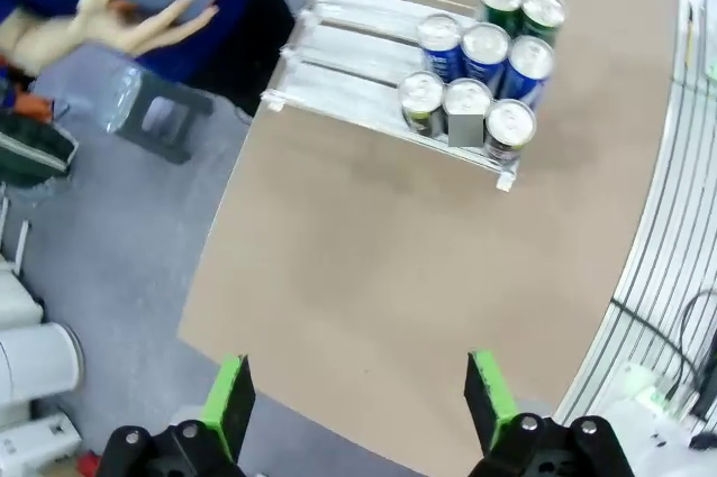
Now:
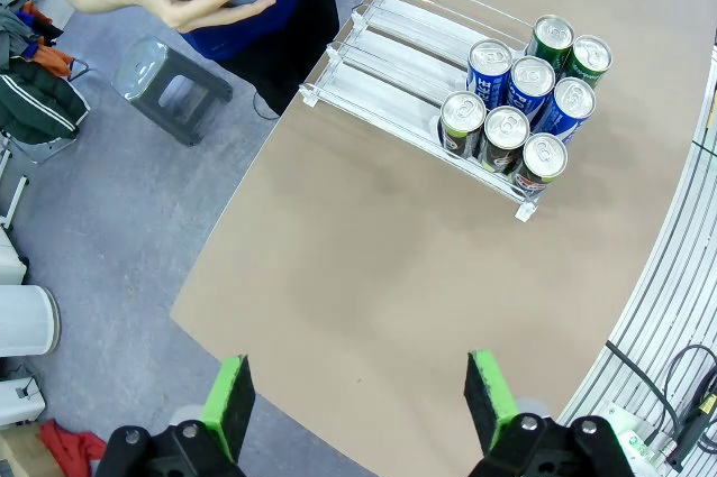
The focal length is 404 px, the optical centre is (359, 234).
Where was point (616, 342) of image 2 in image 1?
[623, 299]
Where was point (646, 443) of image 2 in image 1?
[668, 398]
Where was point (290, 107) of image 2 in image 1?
[258, 115]
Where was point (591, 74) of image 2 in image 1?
[547, 30]
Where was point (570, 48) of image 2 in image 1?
[520, 8]
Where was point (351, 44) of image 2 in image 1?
[305, 42]
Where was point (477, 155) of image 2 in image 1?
[447, 132]
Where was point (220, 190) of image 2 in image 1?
[217, 202]
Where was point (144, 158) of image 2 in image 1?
[138, 183]
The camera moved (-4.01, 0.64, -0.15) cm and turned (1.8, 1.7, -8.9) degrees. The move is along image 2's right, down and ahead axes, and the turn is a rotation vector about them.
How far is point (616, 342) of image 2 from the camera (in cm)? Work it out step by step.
Same point in image 1: (623, 299)
Lens distortion: too large to triangulate
Depth ~ 59.1 cm
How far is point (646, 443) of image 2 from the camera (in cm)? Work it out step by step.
Same point in image 1: (668, 398)
Lens distortion: too large to triangulate
Depth ~ 51.4 cm
